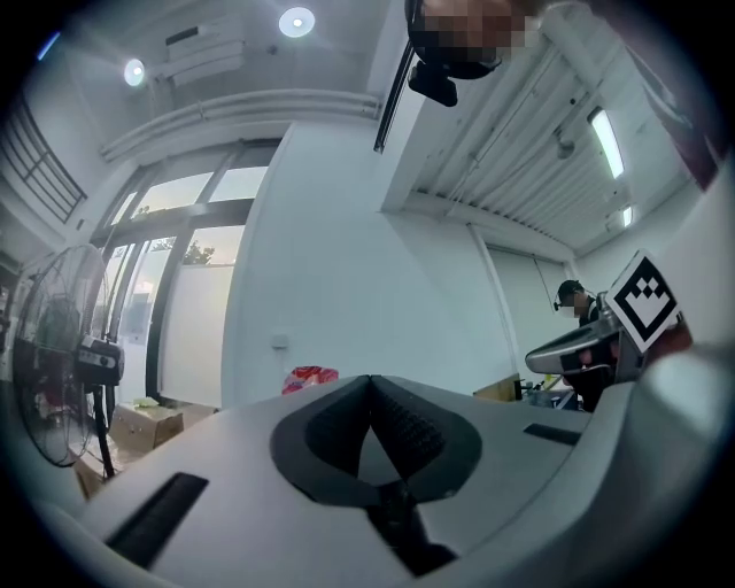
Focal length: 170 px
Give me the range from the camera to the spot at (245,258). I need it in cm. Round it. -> 114 centimeters, roughly.
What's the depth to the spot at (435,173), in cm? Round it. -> The depth is 154 centimeters.
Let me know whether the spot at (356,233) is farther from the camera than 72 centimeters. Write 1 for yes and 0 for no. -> 1
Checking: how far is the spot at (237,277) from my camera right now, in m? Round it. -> I'd estimate 1.08 meters.
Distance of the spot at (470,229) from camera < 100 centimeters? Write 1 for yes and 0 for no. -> 0
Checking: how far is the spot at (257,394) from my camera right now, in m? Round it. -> Its depth is about 0.86 meters.
